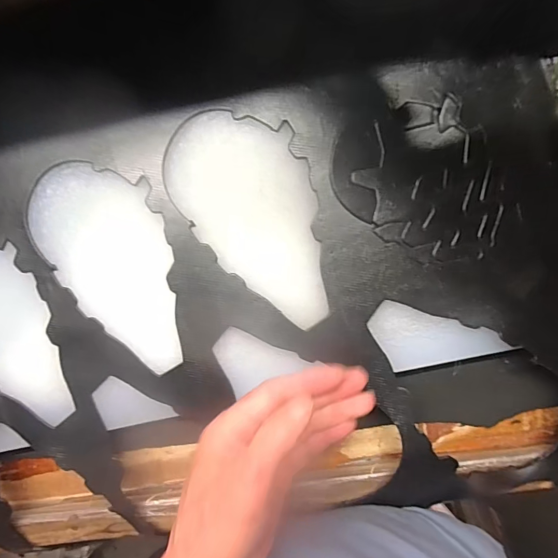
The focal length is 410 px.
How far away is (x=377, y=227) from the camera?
12.69 inches

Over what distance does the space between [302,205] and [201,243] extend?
82 mm

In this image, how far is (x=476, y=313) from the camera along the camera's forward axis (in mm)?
317

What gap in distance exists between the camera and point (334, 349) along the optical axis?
317mm

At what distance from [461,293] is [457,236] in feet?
0.141

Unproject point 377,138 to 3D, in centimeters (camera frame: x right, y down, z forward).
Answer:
(7.0, -9.9, 32.3)

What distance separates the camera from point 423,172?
1.060 feet

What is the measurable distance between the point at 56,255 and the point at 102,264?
0.040 meters

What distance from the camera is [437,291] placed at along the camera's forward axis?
320mm

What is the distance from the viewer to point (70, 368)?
12.56 inches

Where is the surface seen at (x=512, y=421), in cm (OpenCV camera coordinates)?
(20.2, 12.6, 35.7)

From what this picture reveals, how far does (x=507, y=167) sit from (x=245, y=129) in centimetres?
19.2

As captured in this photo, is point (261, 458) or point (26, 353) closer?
point (261, 458)

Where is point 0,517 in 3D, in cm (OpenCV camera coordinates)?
(-24.2, 20.6, 31.6)

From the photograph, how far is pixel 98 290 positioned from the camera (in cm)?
32.2

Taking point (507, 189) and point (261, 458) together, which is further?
point (507, 189)

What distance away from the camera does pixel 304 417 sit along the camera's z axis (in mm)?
219

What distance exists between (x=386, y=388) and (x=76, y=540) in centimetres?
30.5

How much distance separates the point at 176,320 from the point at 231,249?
71mm

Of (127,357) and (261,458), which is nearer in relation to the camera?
(261,458)

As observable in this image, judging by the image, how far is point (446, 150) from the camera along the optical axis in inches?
12.72
